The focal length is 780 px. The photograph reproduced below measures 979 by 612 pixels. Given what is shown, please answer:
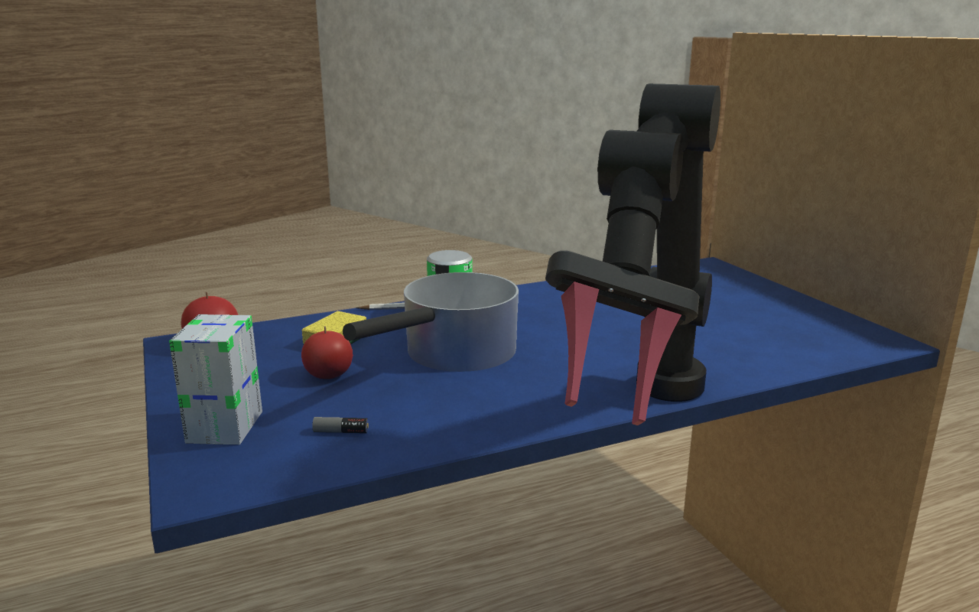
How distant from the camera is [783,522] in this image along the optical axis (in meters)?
1.556

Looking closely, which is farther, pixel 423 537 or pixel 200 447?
pixel 423 537

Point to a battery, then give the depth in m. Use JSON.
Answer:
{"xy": [340, 424], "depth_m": 0.937}

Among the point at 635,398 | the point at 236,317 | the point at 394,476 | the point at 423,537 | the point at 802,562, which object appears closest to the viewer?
the point at 635,398

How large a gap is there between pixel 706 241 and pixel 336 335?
95.66 inches

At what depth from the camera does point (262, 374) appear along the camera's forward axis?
3.613 ft

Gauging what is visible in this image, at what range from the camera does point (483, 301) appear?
123.8 centimetres

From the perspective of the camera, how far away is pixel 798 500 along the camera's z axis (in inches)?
59.36

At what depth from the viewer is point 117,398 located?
2.474 meters

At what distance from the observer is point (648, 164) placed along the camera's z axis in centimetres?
78.5

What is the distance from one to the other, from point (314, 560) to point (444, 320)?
0.912 meters

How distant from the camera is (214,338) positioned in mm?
881

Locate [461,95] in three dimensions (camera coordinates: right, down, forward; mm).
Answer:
(-146, -1098, 4052)

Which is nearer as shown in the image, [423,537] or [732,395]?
[732,395]

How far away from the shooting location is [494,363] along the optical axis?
1.123 m

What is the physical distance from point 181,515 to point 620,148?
0.583 meters

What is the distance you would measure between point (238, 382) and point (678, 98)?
0.589 m

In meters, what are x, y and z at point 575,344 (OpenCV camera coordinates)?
(0.079, 0.036, 0.715)
